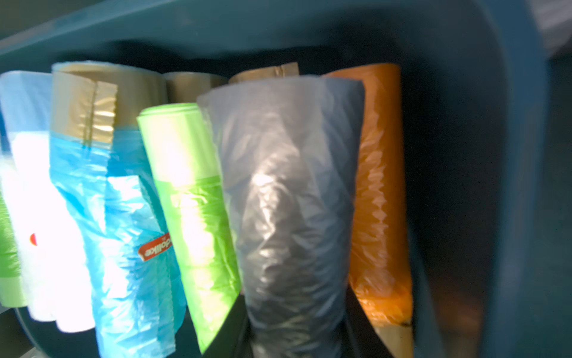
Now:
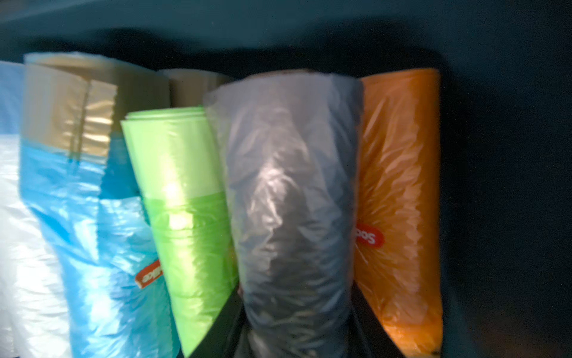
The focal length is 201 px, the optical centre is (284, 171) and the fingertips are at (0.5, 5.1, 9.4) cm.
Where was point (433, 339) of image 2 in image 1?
[402, 311]
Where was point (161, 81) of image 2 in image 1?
[159, 81]
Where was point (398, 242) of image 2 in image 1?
[365, 221]
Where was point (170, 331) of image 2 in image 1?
[172, 303]
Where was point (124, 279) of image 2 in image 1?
[129, 252]
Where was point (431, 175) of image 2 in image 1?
[393, 160]
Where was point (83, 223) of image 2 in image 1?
[94, 198]
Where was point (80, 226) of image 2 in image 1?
[91, 200]
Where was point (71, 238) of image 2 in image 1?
[85, 212]
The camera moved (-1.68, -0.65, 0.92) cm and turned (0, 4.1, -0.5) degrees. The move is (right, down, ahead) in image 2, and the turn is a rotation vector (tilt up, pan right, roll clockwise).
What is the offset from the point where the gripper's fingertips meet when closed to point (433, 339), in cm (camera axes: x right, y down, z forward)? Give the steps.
Same point in image 1: (402, 311)
Lens distortion: small
Corrected for the turn = (402, 311) rotated by (0, -4.1, 0.5) degrees = (382, 307)
Parallax in x = 382 - 433 = -51 px
Pixels from centre = 382 - 284 = 98 px
Depth = (focal length * move right - pixels from centre * move ahead) / parallax = (201 * (-1.68) - 98 * 0.92) / (-51) = (-337.68 - 90.16) / (-51) = -427.84 / (-51) = 8.4 cm
Right of the camera: about 6.3 cm
Down from the camera: about 6.6 cm
Offset = (right, down, depth) - fingertips = (6.3, 6.6, 8.4) - (0.5, 5.1, 9.4) = (5.8, 1.5, -1.0) cm
Would closing now pinch that exact spot? no
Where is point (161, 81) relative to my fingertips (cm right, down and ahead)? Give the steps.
Same point in image 1: (159, 81)
Lens distortion: small
Corrected for the turn = (159, 81) rotated by (0, -4.1, 0.5) degrees = (139, 75)
Parallax in x = 139 - 161 = -22 px
Pixels from centre = 139 - 284 = -145 px
Depth = (focal length * move right - pixels from centre * move ahead) / parallax = (201 * (-1.68) - (-145) * 0.92) / (-22) = (-337.68 - (-133.4)) / (-22) = -204.28 / (-22) = 9.3 cm
Right of the camera: about -5.7 cm
Down from the camera: about -3.9 cm
Offset = (right, down, depth) - fingertips = (-5.7, -3.9, 9.3) - (0.5, 5.1, 9.4) = (-6.2, -9.0, -0.1) cm
Would closing now pinch that exact spot? no
